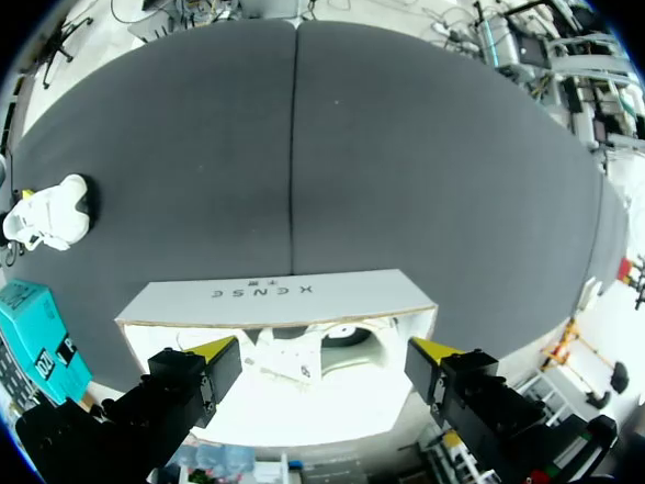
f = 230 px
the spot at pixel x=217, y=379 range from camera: 7.6cm
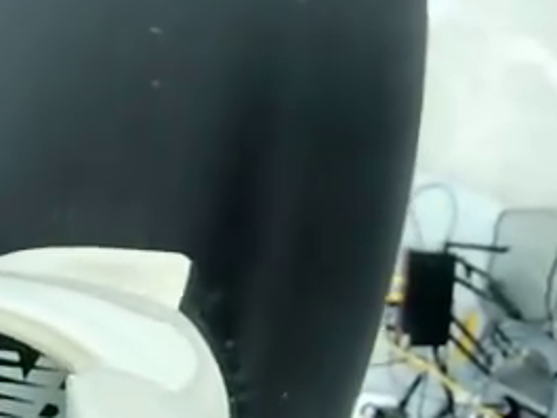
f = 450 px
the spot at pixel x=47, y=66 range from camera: 16.4cm
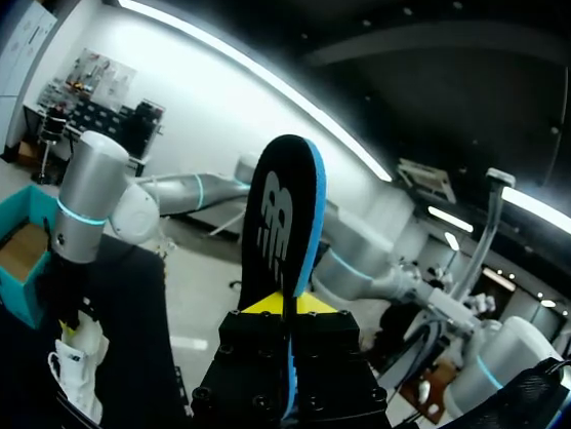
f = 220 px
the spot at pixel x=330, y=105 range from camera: 313.2cm
